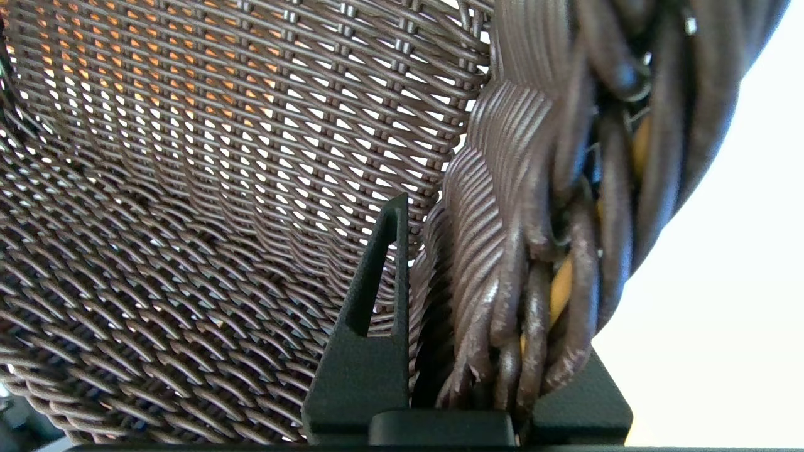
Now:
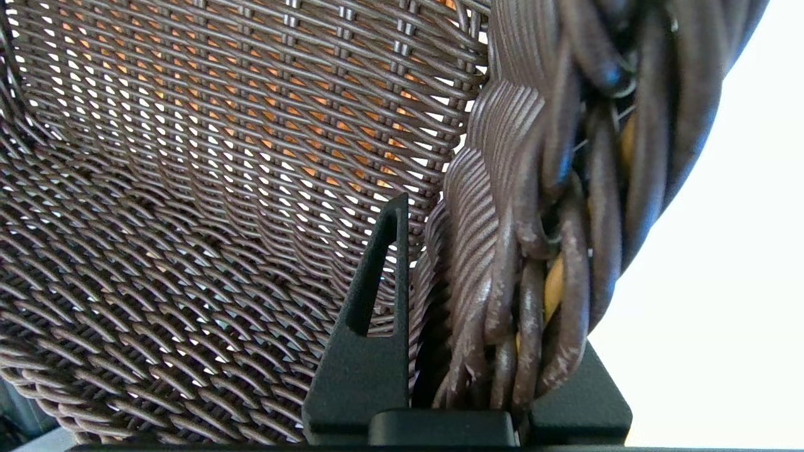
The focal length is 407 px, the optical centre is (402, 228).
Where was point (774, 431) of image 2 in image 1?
[702, 312]
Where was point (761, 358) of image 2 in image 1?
[673, 240]
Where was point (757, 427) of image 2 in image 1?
[687, 312]
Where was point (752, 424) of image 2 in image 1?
[682, 310]
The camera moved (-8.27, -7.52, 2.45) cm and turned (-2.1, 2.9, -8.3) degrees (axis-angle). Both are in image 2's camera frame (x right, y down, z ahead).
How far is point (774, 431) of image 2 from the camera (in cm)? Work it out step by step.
Same point in image 1: (702, 312)
Lens distortion: small
Without the rotation = (702, 312) rotated by (2.1, -2.9, 8.3) degrees = (656, 333)
Shift in x = 656 - 774 = -118 px
Pixels from centre = 656 - 402 = 254 px
Depth = (focal length · move right - pixels from centre · move ahead) / shift = (407 · (-8.27) - 254 · 2.45) / (-118) = (-3365.89 - 622.3) / (-118) = -3988.19 / (-118) = 33.8 cm
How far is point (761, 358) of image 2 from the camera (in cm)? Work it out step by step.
Same point in image 1: (673, 240)
Lens distortion: small
Without the rotation = (673, 240) rotated by (2.1, -2.9, 8.3) degrees = (640, 261)
Shift in x = 640 - 761 = -121 px
Pixels from centre = 640 - 402 = 238 px
Depth = (focal length · move right - pixels from centre · move ahead) / shift = (407 · (-8.27) - 238 · 2.45) / (-121) = (-3365.89 - 583.1) / (-121) = -3948.99 / (-121) = 32.6 cm
